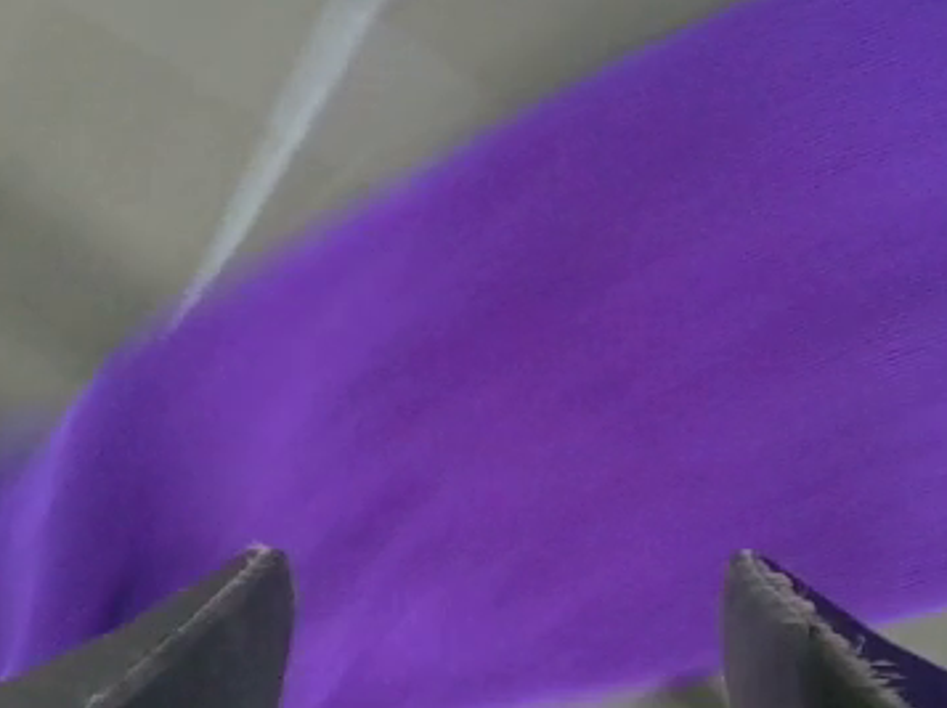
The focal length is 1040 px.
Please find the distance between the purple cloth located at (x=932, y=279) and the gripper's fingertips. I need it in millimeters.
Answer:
128
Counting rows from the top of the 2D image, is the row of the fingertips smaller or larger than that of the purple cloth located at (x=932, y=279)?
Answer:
larger
